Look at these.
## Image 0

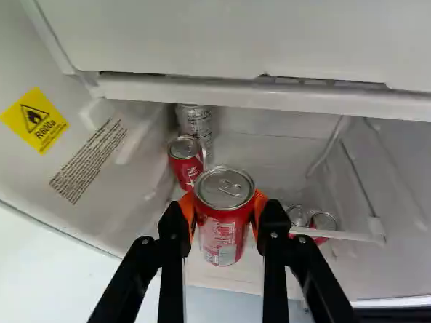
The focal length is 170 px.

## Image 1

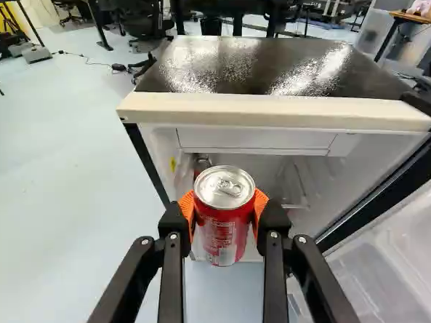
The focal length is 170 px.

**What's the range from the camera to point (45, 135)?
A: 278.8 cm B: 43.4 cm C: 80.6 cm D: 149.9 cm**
D: 149.9 cm

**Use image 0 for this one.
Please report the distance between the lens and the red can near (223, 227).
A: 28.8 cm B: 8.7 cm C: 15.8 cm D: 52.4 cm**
C: 15.8 cm

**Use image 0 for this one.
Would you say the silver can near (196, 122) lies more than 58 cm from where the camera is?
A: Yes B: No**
B: No

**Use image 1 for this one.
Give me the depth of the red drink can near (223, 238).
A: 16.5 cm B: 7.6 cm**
A: 16.5 cm

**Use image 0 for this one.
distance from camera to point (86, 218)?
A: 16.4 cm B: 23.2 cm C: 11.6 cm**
A: 16.4 cm

